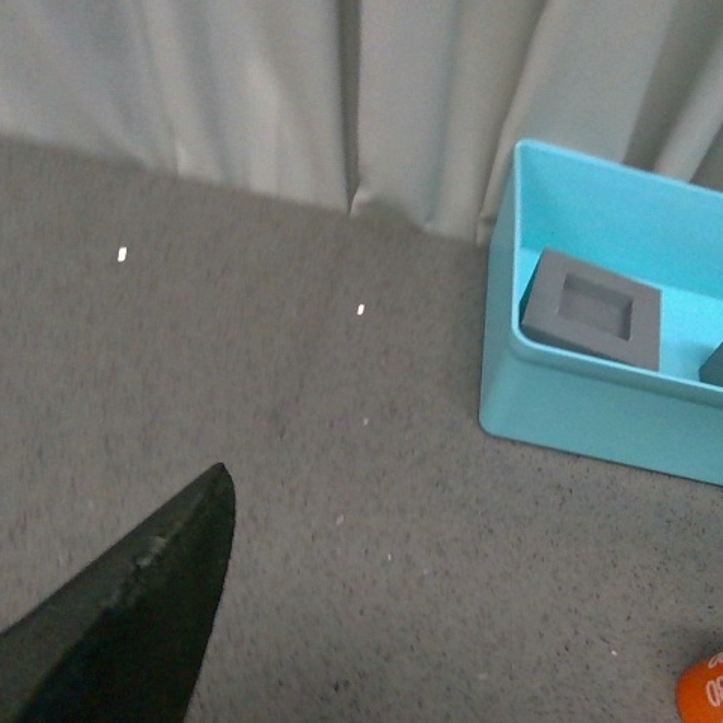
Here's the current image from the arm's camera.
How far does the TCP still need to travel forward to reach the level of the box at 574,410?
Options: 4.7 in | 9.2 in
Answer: 9.2 in
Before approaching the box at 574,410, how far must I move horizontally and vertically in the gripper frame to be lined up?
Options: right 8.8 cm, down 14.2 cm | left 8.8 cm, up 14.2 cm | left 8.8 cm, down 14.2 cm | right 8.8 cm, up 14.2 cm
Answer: right 8.8 cm, down 14.2 cm
